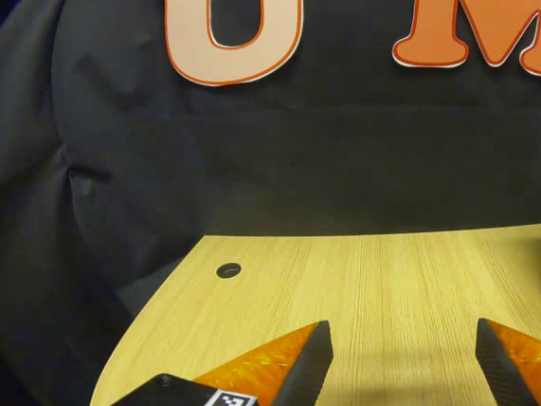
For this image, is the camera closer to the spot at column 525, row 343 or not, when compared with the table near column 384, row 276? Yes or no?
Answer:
yes
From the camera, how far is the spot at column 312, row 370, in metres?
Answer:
0.113 m
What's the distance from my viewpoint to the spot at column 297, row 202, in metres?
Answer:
0.577 m
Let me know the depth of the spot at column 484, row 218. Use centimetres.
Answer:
47.0 cm
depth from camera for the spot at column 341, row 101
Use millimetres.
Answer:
439 mm
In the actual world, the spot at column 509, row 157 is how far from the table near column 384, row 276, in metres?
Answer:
0.327 m
